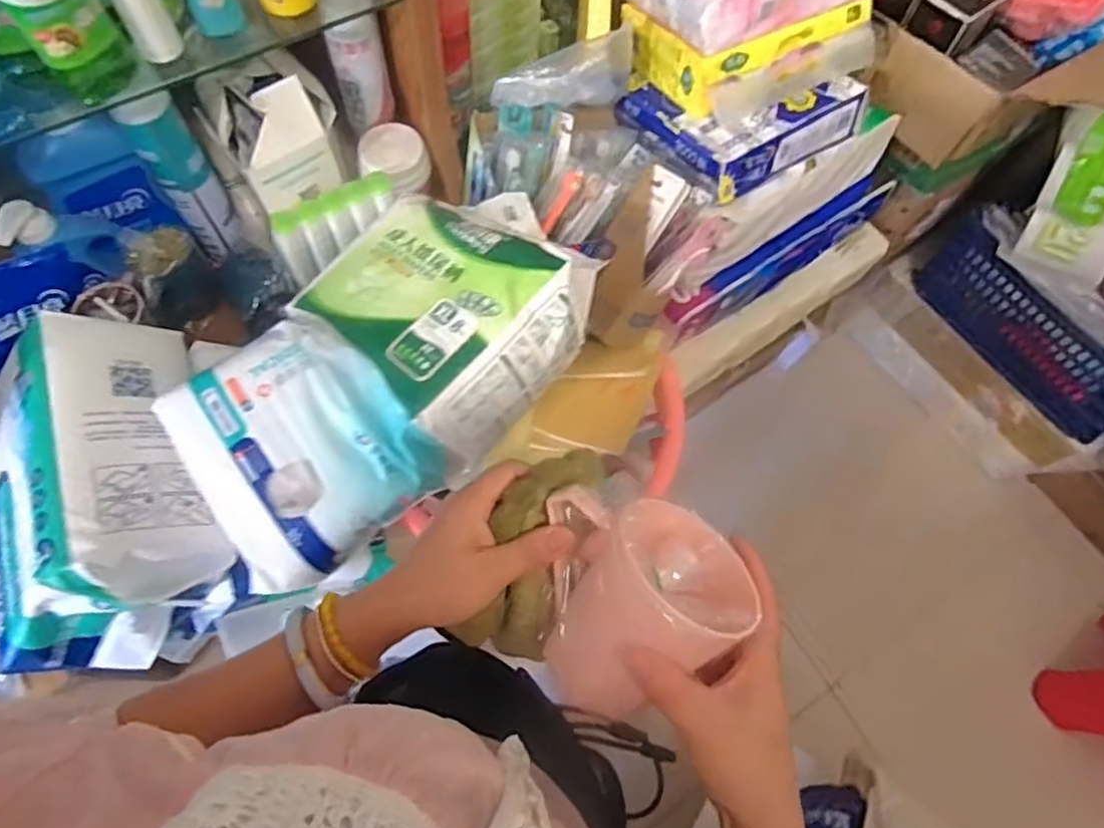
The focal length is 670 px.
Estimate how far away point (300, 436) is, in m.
0.642
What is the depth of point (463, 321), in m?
0.710
